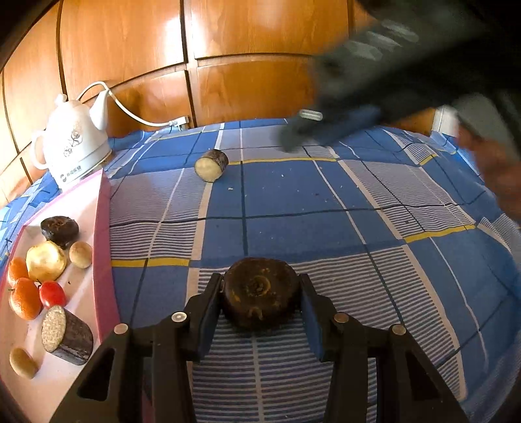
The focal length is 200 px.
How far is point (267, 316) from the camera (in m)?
0.088
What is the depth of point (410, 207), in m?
0.178
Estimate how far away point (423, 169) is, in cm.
25.1
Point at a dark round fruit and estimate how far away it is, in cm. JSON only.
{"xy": [261, 291], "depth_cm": 9.6}
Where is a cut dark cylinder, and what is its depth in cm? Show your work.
Position in the image: (212, 163)
Opposite edges: (200, 177), (224, 152)
Size in pixels = sqrt((224 - 200)**2 + (177 - 152)**2) = 35 px
Physical size ~ 3.8 cm
Distance from the camera = focal length * physical size / size in pixels = 200 * 3.8 / 35 = 21.7 cm
